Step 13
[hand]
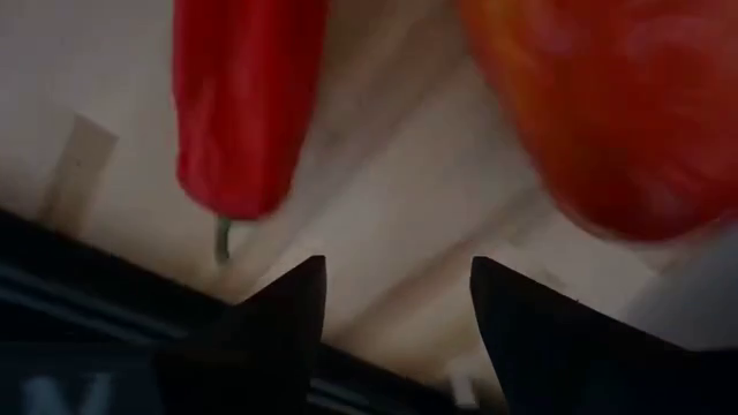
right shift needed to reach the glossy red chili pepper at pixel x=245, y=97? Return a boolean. False
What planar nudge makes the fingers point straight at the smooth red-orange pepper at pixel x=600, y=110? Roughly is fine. 3 cm to the right and 5 cm up
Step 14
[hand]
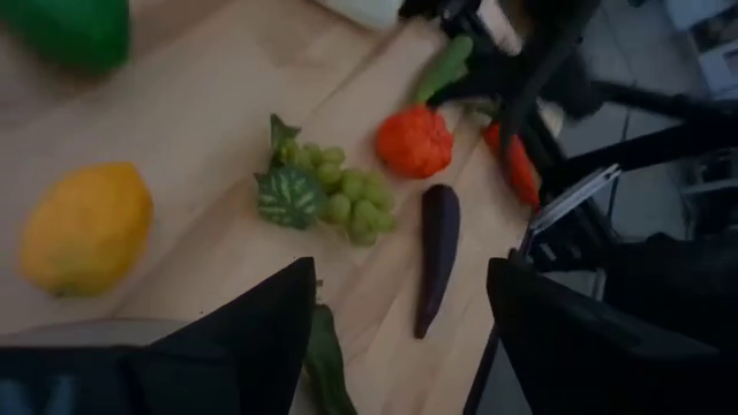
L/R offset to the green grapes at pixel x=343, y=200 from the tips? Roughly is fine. 3 cm to the left
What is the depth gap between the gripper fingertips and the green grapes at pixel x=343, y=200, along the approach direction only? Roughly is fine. 18 cm
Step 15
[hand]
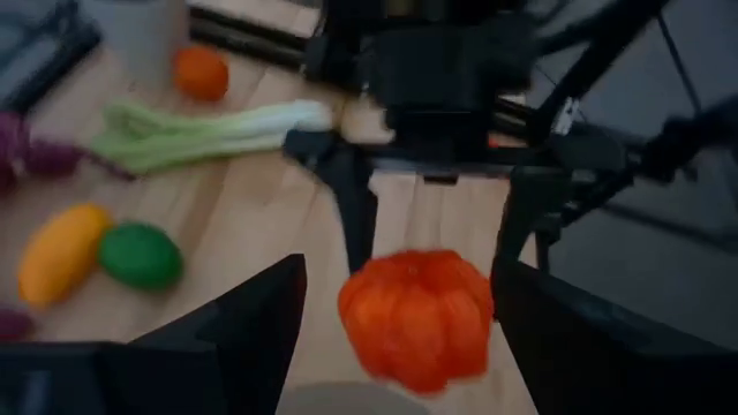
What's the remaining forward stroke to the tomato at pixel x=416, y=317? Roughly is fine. 4 cm
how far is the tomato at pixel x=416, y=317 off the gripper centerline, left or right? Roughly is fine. 1 cm to the right
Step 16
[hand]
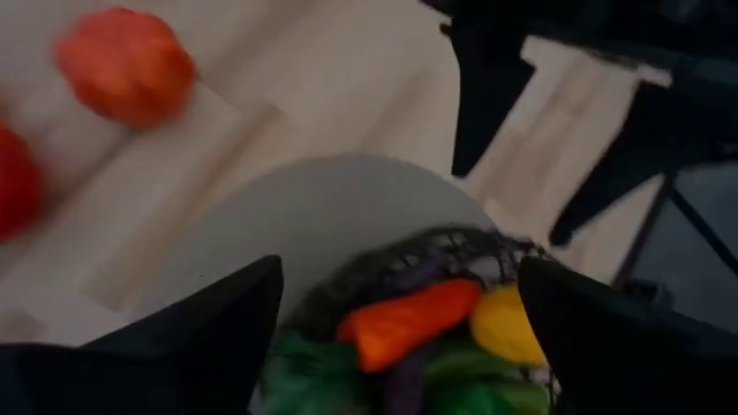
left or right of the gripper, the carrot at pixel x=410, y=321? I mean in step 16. Right
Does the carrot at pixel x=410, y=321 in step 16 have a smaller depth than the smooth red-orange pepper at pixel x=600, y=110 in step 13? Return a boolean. False
